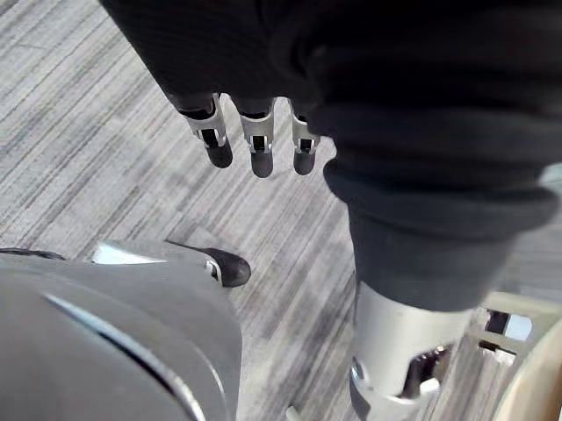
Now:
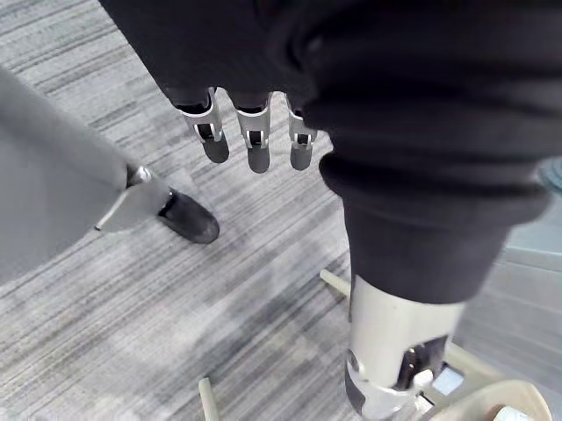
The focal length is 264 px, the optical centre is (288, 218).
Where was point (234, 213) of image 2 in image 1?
[257, 246]
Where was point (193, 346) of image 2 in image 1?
[267, 382]
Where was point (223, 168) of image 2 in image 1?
[233, 208]
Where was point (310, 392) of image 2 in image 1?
hidden
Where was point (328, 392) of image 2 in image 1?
hidden
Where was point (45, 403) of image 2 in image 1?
out of view
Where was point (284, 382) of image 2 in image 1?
hidden
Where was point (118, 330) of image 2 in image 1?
hidden
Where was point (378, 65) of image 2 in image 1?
on the gripper
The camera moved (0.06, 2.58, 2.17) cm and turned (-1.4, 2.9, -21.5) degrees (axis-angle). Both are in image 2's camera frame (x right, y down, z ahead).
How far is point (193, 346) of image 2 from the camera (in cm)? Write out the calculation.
In image 1: (267, 382)
Lens distortion: small
Corrected for the turn = (267, 382) rotated by (1.4, -2.9, 21.5) degrees = (197, 354)
Parallax in y = 354 - 346 = 8 px, too small to triangulate
Depth by eye ~ 55.5 cm
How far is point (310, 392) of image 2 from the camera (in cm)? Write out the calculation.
In image 1: hidden, so can't triangulate
Depth by eye ~ 65.4 cm
